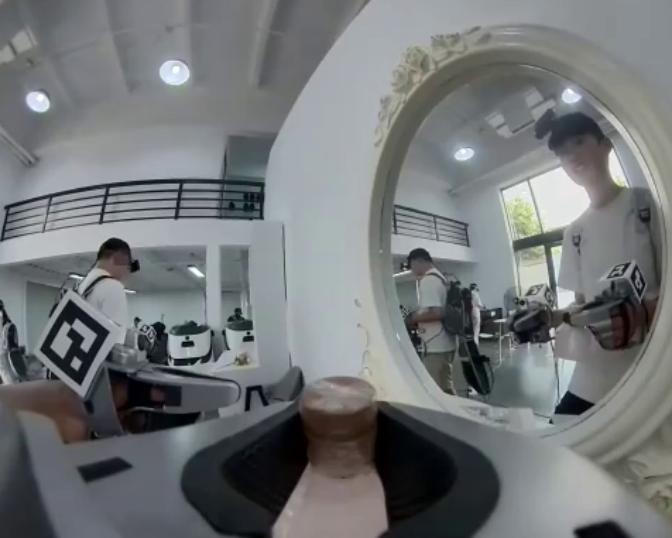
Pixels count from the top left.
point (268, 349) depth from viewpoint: 1.460 m
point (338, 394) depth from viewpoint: 0.086 m
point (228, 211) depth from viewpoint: 3.614 m
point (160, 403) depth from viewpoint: 0.129 m
